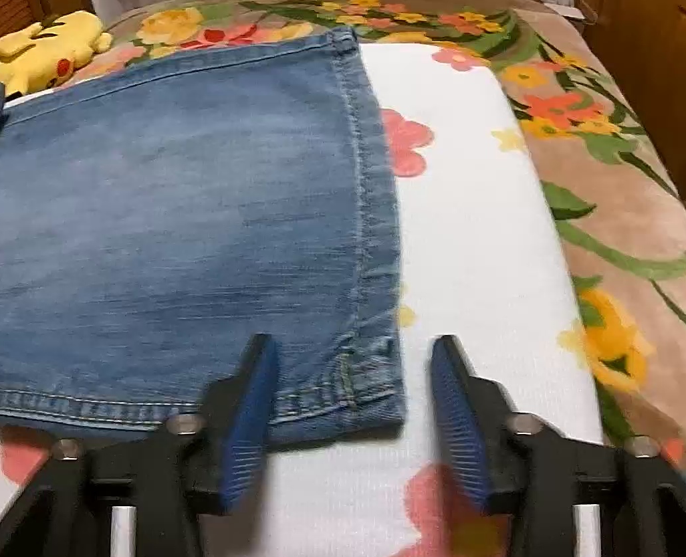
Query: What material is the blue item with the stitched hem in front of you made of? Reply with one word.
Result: Denim
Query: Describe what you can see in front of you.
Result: A piece of blue denim clothing is laid out on a white cloth with pink and yellow flowers, with my two gripper fingers in the foreground. Around the cloth is a tan fabric printed with colorful flowers and green leaves. A yellow plush toy lies in the far left corner.
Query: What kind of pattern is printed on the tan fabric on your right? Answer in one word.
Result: Floral
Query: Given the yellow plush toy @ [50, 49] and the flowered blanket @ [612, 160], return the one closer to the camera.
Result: flowered blanket
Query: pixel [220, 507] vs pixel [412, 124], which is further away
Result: pixel [412, 124]
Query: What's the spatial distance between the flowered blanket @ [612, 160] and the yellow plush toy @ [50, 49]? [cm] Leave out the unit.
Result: 118.7
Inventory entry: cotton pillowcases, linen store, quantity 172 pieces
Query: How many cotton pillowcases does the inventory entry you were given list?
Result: The entry lists 172 pieces.
